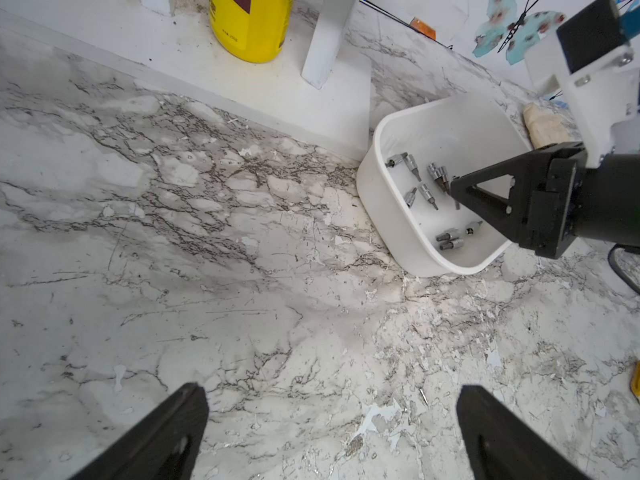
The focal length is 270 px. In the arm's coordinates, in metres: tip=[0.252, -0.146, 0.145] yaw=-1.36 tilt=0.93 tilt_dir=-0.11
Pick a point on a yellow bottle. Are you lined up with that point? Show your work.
Yellow bottle: pixel (250, 29)
Going straight down, the gripper lands at: (261, 379)
Offset right in the picture ≈ -0.048 m
Offset up in the picture ≈ 0.275 m
Picture right, in the arm's axes = (cos(yaw), sin(yaw)) = (cos(-1.36), sin(-1.36)) = (0.209, -0.978)
Picture up, in the arm's axes = (-sin(yaw), cos(yaw)) = (0.978, 0.209)
Move = offset right × picture right + offset up × picture up = -0.048 × (0.209, -0.978) + 0.275 × (0.978, 0.209) = (0.259, 0.104) m
Target = tip + move = (0.252, -0.146) + (0.259, 0.104) = (0.511, -0.042) m
Length of the move = √(0.259² + 0.104²) = 0.279 m
Lined up (within 0.02 m)? 0.279 ≥ 0.02, so no
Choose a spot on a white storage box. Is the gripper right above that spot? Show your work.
White storage box: pixel (409, 257)
Going straight down, the gripper lands at: (261, 379)
Offset right in the picture ≈ 0.125 m
Offset up in the picture ≈ 0.100 m
Picture right, in the arm's axes = (cos(yaw), sin(yaw)) = (cos(-1.36), sin(-1.36)) = (0.209, -0.978)
Picture up, in the arm's axes = (-sin(yaw), cos(yaw)) = (0.978, 0.209)
Move = offset right × picture right + offset up × picture up = 0.125 × (0.209, -0.978) + 0.100 × (0.978, 0.209) = (0.124, -0.101) m
Target = tip + move = (0.252, -0.146) + (0.124, -0.101) = (0.376, -0.247) m
Length of the move = √(0.124² + (-0.101)²) = 0.160 m
Lined up (within 0.02 m)? 0.160 ≥ 0.02, so no
